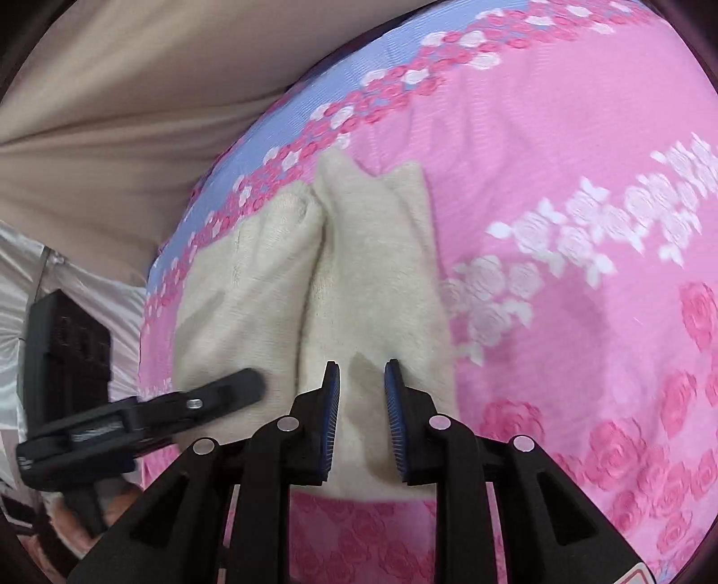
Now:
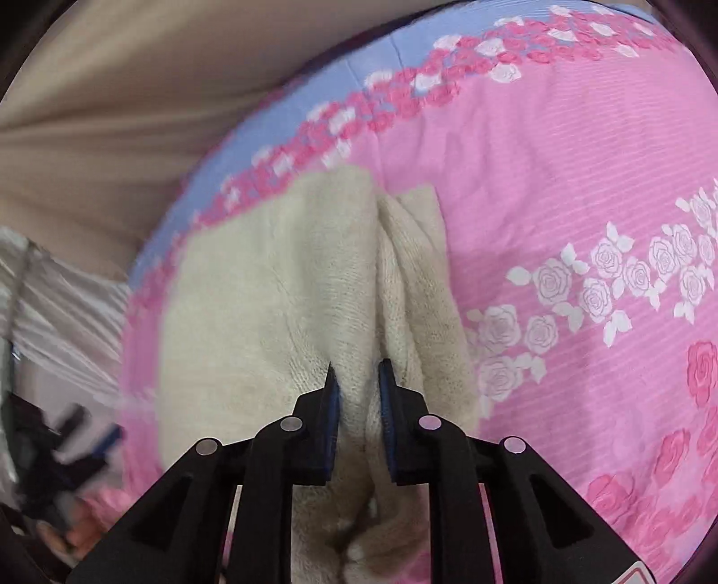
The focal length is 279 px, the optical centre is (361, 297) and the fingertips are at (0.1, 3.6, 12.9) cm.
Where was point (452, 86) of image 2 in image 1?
[438, 77]
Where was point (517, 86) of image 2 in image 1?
[497, 71]
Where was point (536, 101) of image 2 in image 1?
[514, 82]
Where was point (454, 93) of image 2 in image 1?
[439, 83]
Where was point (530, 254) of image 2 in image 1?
[509, 211]
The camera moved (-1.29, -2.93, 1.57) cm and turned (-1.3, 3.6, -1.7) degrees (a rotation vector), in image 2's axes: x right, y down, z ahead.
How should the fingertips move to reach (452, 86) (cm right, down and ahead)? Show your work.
Same point in image 1: (438, 77)
Lens distortion: large, but it mostly cancels out here
Without the rotation = (438, 77) rotated by (1.3, -3.6, 1.7) degrees = (427, 72)
Disparity in x = 427 − 452 = -25 px
Pixels from centre = 427 − 361 = 66 px
Depth = (focal length × move right − pixels from centre × move ahead) / disparity = (279 × (-1.29) − 66 × 1.57) / (-25) = (-359.91 − 103.62) / (-25) = -463.53 / (-25) = 18.5 cm
Right of the camera ≈ 8.2 cm
Down from the camera ≈ -18.8 cm
From the fingertips = (right, down, depth) − fingertips = (8.2, -18.8, 18.5) − (0.1, 3.6, 12.9) = (8.1, -22.4, 5.6) cm
Would closing now pinch that exact spot? no
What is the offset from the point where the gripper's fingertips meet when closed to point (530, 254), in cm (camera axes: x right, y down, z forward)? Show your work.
Same point in image 1: (509, 211)
Lens distortion: too large to triangulate
Estimated depth ≈ 13.7 cm
Right of the camera ≈ 9.7 cm
Down from the camera ≈ -2.5 cm
From the fingertips = (right, down, depth) − fingertips = (9.7, -2.5, 13.7) − (0.1, 3.6, 12.9) = (9.6, -6.1, 0.8) cm
Would closing now pinch that exact spot? no
